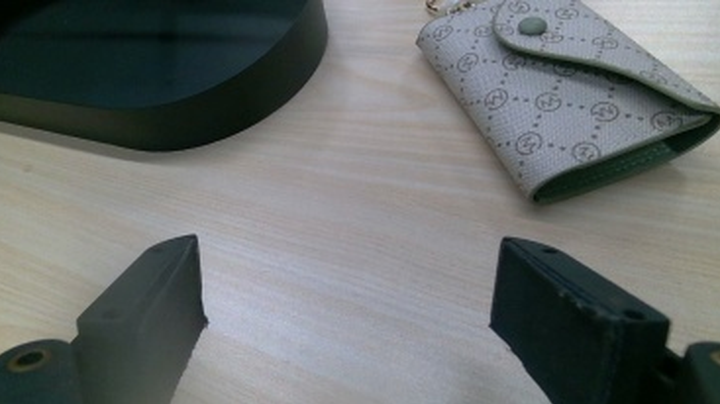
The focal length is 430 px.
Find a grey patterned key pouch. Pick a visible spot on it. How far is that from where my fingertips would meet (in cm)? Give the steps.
Where the fingertips would meet: pixel (343, 259), depth ~ 11.2 cm
Grey patterned key pouch: pixel (585, 112), depth ~ 14.8 cm
Forward = object depth - fingertip depth = 14.8 - 11.2 = 3.6 cm
Right of the fingertips ~ 8.8 cm
Down from the fingertips ~ -4.9 cm
Distance = sqrt(forward**2 + right**2 + down**2) = sqrt(3.6**2 + 8.8**2 + (-4.9)**2) = 10.7 cm
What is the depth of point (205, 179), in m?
0.20
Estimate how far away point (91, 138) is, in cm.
23.3
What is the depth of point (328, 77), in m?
0.22
